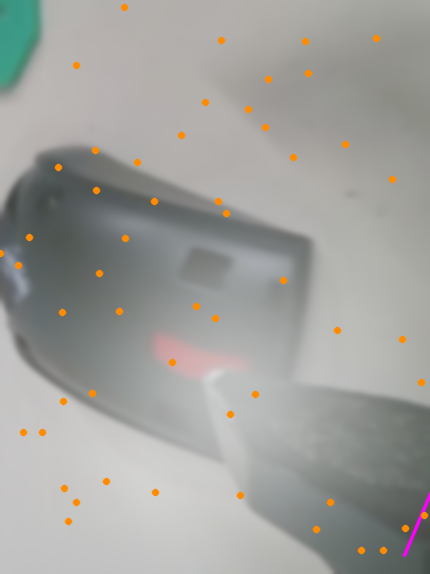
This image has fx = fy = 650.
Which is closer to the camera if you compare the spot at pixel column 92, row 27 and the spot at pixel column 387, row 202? The spot at pixel column 387, row 202
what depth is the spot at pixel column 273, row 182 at Approximately 14.9 centimetres
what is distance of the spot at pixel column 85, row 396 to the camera Approximately 17.6 centimetres
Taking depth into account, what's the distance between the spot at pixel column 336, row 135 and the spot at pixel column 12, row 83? Approximately 11.0 centimetres
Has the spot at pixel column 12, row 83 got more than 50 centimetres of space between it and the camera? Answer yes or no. No
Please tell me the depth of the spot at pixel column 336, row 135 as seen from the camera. Approximately 13.7 centimetres
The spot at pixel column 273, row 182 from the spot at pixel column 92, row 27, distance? Approximately 7.2 centimetres
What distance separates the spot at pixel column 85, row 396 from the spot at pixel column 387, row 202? Approximately 9.3 centimetres
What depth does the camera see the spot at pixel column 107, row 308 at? Approximately 15.1 centimetres
